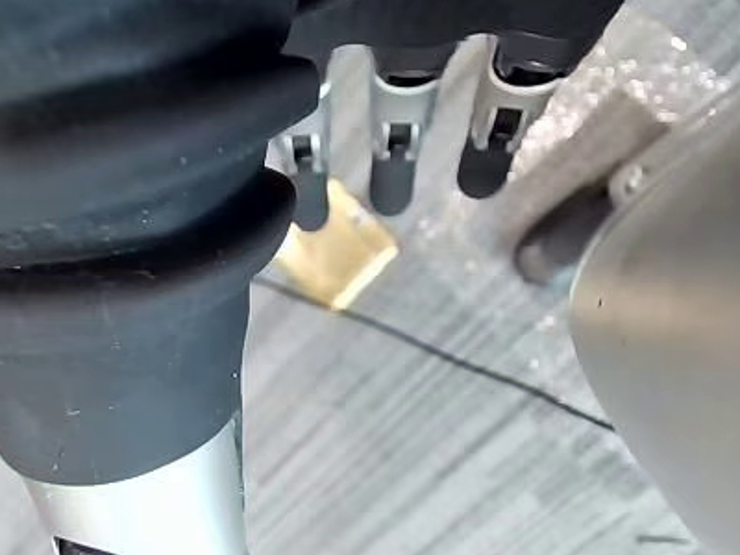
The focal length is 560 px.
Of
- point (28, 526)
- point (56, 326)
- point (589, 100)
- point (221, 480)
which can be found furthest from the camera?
point (28, 526)

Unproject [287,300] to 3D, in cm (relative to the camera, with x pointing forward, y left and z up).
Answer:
(67.0, 10.0, -2.8)

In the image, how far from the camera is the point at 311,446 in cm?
69.3

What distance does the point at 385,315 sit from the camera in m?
0.646

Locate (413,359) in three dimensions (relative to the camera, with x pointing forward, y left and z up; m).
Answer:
(0.653, -0.049, -0.095)

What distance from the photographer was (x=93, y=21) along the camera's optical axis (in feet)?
0.126

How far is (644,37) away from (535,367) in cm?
34.6

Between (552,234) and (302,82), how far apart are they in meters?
0.542

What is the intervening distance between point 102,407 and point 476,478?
0.660 meters

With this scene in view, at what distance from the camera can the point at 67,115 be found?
42mm

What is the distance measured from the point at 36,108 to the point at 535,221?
0.588 m

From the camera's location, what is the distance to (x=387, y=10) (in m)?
0.087

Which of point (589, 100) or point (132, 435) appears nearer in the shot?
point (132, 435)

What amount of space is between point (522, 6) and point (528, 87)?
38mm

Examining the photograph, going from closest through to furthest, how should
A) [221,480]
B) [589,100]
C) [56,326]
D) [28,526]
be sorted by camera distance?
[56,326], [221,480], [589,100], [28,526]

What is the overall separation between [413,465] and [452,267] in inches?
9.58

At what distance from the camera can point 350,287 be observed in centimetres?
64.2

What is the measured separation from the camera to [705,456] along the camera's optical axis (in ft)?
0.431

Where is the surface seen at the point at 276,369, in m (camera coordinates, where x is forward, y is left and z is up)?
(0.685, 0.116, -0.113)

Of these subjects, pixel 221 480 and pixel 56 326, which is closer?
pixel 56 326

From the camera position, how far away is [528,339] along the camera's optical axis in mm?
621

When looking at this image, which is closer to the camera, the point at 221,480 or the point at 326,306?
the point at 221,480

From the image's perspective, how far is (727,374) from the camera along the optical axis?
12.4 centimetres
